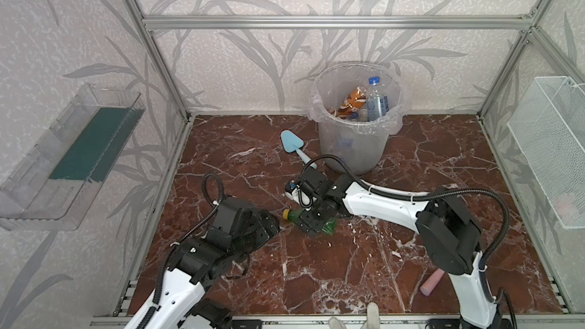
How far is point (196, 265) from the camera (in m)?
0.517
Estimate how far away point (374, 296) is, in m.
0.815
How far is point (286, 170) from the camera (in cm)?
108.2
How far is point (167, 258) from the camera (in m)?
0.530
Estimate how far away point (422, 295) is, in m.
0.806
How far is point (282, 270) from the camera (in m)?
0.858
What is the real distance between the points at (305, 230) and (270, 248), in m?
0.142
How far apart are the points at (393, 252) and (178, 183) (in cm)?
71.6
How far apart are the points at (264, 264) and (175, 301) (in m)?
0.404
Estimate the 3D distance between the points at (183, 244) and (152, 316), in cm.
11.4
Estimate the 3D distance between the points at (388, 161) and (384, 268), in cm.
37.6
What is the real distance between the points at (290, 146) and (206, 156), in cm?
29.8
